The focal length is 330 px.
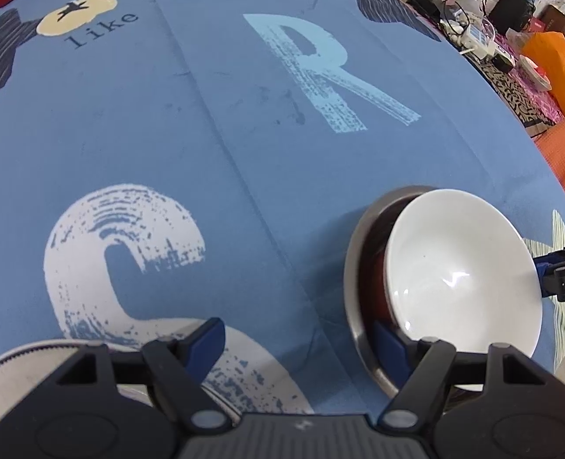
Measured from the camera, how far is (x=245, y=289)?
0.188 meters

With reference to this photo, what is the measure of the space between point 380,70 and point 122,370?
1.216ft

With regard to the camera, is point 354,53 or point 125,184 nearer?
point 125,184

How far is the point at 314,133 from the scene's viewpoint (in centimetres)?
25.5

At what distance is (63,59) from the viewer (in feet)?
0.765

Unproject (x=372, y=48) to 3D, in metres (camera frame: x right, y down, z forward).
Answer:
(0.107, -0.228, 0.352)

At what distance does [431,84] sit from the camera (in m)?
0.352

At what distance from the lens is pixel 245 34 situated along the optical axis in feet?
0.986

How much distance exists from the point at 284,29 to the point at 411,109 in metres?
0.169

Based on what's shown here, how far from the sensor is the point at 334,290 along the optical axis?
0.201 m

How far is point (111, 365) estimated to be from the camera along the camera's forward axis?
7.7cm

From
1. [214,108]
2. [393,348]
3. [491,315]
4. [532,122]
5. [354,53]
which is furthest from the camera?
[532,122]

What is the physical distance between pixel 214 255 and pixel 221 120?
4.31 inches

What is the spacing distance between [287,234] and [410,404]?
0.155 meters

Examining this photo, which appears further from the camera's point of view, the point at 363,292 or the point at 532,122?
the point at 532,122

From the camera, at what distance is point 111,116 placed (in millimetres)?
217

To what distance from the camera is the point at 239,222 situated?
8.10 inches

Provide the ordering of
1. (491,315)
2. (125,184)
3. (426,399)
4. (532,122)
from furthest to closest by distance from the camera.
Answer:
(532,122) → (125,184) → (491,315) → (426,399)

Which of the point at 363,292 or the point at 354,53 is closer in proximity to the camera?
the point at 363,292

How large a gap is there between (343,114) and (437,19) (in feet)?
2.391

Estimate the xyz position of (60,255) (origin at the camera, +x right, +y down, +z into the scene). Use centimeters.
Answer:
(-13.7, 1.4, 16.6)

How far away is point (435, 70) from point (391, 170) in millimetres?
237

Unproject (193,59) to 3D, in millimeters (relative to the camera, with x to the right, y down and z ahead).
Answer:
(-83, -156, 264)
